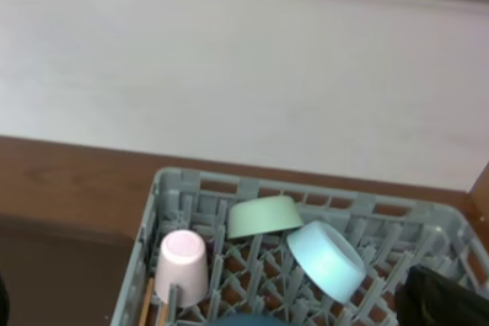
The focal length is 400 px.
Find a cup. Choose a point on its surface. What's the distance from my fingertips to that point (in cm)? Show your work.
Where the fingertips would meet: at (195, 302), depth ≈ 9.5 cm
Cup: at (182, 268), depth ≈ 49.6 cm
Ahead = object depth − fingertip depth = 49.6 − 9.5 = 40.1 cm
Right of the fingertips ≈ -1.7 cm
Down from the fingertips ≈ 10.6 cm
Total distance = √(ahead² + right² + down²) = √(40.1² + (-1.7)² + 10.6²) = 41.5 cm
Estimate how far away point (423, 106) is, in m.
0.725
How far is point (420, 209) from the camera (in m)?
0.637
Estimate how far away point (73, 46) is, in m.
0.715
